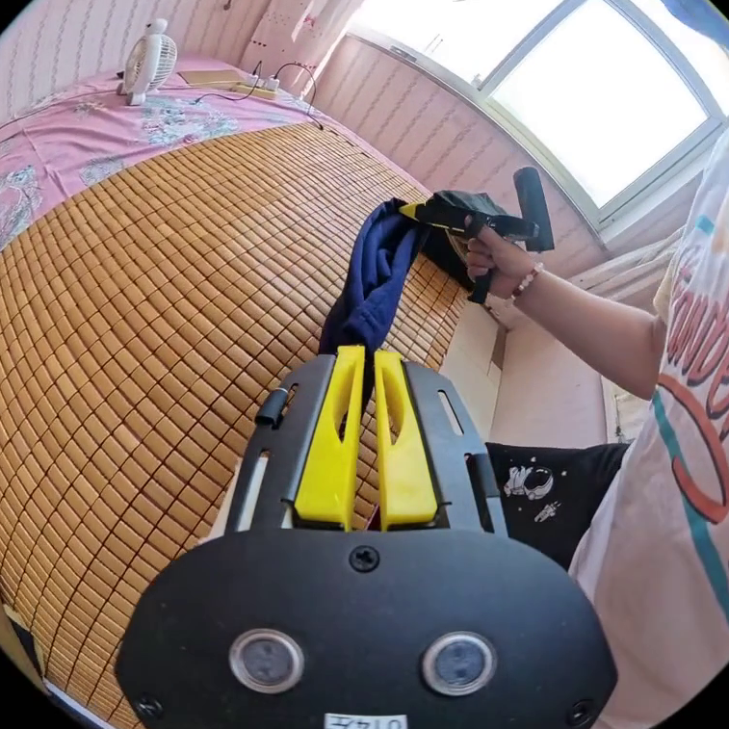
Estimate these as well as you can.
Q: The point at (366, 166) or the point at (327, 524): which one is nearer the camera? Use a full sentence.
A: Of the point at (366, 166) and the point at (327, 524), the camera is closer to the point at (327, 524).
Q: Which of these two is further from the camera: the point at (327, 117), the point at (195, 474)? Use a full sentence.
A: Comparing the point at (195, 474) and the point at (327, 117), the more distant object is the point at (327, 117).
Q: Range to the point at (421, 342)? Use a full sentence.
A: The image puts the point at (421, 342) at a depth of 50.9cm.
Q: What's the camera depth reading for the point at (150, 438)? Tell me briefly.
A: From the lens, the point at (150, 438) is about 25.2cm away.
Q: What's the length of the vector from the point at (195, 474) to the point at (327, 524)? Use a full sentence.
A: Going straight from the point at (195, 474) to the point at (327, 524) covers 28.7cm.
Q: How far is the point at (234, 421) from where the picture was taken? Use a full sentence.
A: Seen from the camera, the point at (234, 421) lies at a depth of 30.8cm.
